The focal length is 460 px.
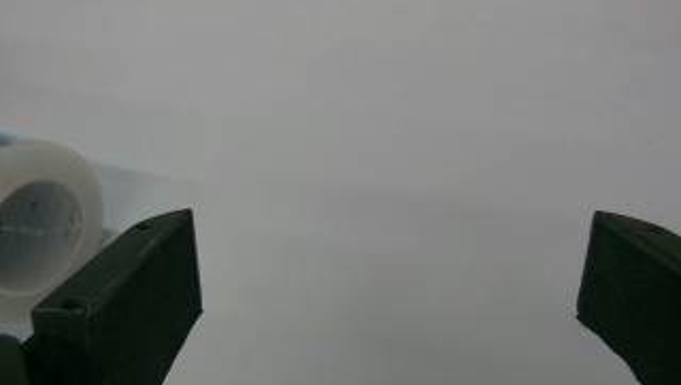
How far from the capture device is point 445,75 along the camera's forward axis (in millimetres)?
239

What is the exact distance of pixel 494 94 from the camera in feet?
0.749

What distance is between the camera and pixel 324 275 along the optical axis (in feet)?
0.532

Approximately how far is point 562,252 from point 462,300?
44 mm

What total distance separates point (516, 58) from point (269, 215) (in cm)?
16.2

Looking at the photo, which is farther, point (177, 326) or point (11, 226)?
point (11, 226)

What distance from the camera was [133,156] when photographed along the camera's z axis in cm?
20.6

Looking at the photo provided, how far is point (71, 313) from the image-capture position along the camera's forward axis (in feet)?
0.198

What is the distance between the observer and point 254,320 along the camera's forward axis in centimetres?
15.2

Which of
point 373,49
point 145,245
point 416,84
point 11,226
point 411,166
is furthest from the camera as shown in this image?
point 373,49

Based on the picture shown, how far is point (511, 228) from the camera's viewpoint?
0.569 feet

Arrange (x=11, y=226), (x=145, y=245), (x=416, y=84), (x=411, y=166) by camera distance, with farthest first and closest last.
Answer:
1. (x=416, y=84)
2. (x=411, y=166)
3. (x=11, y=226)
4. (x=145, y=245)

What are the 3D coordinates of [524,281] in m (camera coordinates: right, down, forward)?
(0.064, 0.031, 0.158)

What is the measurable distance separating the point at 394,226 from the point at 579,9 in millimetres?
208

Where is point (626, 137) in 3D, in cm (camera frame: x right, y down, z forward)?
(12.9, -2.5, 20.5)

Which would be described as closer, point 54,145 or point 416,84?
point 54,145

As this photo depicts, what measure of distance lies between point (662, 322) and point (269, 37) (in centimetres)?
24.4

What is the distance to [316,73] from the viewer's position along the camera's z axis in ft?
0.802

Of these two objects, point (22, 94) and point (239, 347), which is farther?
point (22, 94)

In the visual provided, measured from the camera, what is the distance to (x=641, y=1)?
287mm

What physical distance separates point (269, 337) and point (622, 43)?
247 millimetres

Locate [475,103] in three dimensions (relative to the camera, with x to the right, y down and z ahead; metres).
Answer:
(0.066, -0.043, 0.224)

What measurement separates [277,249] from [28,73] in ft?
0.616
